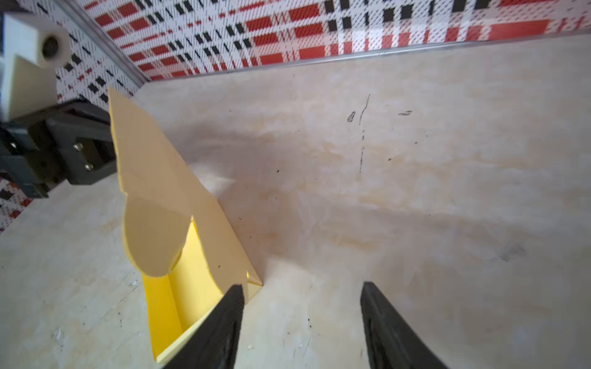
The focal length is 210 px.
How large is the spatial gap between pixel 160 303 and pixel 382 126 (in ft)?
1.146

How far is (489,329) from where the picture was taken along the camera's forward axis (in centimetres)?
16.2

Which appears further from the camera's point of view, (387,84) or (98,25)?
(98,25)

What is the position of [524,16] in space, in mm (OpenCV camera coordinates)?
(345, -235, 316)

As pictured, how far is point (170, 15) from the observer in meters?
0.528

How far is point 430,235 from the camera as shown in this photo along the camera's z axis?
0.208m

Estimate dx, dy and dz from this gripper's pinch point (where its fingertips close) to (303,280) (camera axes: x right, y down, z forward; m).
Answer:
(0.006, 0.051, 0.128)

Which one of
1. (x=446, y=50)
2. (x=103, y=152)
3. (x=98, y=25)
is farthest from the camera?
(x=98, y=25)

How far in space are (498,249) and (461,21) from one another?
1.217ft

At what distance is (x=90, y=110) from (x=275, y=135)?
8.96 inches

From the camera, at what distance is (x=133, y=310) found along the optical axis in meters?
0.268

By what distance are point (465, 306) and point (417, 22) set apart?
43.5 centimetres

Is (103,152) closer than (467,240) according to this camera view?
No

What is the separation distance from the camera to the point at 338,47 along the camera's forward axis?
0.460 meters

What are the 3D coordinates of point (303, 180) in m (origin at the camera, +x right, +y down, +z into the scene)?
(0.007, 0.001, 0.291)

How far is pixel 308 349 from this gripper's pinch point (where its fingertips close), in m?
0.136

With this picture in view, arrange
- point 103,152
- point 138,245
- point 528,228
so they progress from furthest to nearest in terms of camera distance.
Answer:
point 103,152 > point 528,228 > point 138,245

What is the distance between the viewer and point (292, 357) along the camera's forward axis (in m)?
0.191

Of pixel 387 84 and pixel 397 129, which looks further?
pixel 387 84

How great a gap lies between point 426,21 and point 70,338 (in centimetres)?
71.8

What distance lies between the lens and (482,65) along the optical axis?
0.299 metres

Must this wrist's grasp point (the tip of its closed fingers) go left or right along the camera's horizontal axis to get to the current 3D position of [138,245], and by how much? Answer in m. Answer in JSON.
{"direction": "left", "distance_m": 0.074}

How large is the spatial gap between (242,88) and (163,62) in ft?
1.272

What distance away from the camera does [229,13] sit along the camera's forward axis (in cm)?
48.2

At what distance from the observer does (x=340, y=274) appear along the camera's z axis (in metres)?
0.215

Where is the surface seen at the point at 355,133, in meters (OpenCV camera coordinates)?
(0.082, -0.064, 0.307)

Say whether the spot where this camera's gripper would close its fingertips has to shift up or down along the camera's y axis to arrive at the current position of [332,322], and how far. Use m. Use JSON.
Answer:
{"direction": "down", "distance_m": 0.075}
